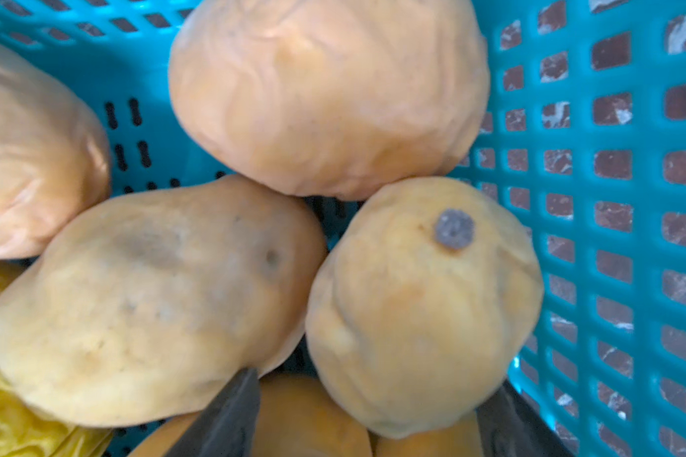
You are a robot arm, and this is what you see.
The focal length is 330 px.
- Measuring the pale yellow potato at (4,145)'s sideways offset from the gripper along the camera's right-to-left axis, is it positive or negative?
A) positive
B) negative
- A) positive
- Relative to the pale yellow potato, is steering to the left a move toward or away from it?
A) toward
B) away from
- A) toward
